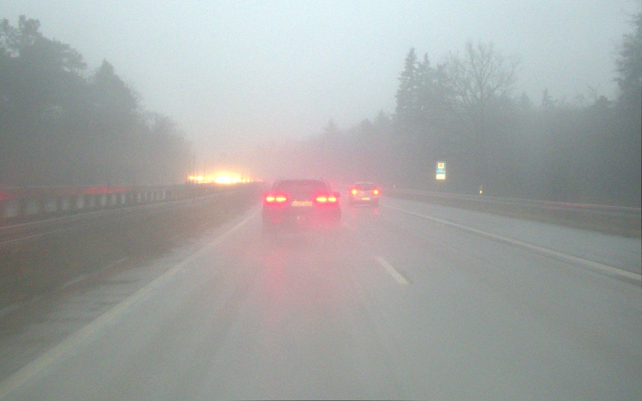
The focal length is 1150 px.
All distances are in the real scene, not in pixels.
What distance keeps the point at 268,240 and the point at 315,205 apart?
4.26 feet

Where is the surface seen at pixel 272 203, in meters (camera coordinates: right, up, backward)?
(-1.03, -0.15, -25.58)

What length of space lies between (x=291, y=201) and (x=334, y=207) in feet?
3.16

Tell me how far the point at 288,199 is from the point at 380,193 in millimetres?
39229

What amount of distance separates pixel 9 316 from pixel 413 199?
6852 centimetres

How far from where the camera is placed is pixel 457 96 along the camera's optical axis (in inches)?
3120

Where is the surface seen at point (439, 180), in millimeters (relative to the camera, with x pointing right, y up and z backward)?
(8389, 1095, -79597)

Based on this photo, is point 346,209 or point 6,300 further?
point 346,209

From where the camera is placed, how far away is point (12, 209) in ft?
55.0

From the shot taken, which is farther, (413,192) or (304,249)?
(413,192)

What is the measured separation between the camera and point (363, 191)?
64.6 metres

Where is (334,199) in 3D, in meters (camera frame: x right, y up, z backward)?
(0.35, -0.07, -25.73)

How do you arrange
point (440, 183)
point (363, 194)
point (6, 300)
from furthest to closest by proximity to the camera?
1. point (440, 183)
2. point (363, 194)
3. point (6, 300)

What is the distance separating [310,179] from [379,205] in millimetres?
39099

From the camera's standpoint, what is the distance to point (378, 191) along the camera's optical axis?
64.6 m

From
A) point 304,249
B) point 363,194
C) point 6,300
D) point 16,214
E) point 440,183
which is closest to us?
point 6,300

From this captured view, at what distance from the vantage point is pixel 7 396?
318 inches

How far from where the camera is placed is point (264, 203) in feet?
83.9

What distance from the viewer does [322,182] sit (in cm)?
2576

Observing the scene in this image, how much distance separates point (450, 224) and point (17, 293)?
67669 millimetres

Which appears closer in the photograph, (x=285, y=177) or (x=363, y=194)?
(x=285, y=177)

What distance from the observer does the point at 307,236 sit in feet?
84.2

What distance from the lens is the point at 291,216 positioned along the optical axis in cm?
2569
